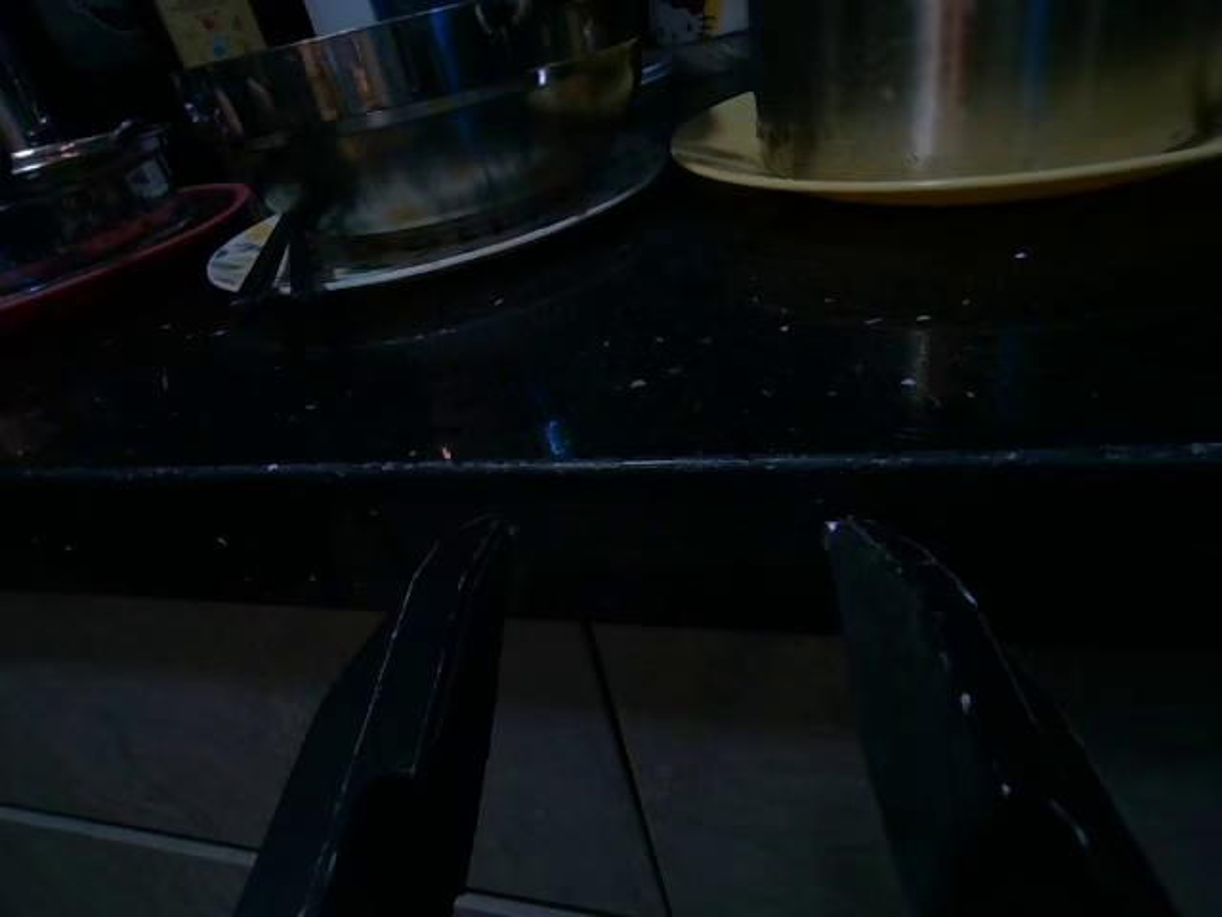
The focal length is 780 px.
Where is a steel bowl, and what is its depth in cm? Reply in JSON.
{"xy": [440, 115], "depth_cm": 24.9}
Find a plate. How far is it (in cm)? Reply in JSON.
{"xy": [715, 144], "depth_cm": 29.6}
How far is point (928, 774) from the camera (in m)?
0.074
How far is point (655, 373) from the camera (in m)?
0.196
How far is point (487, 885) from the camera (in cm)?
30.8
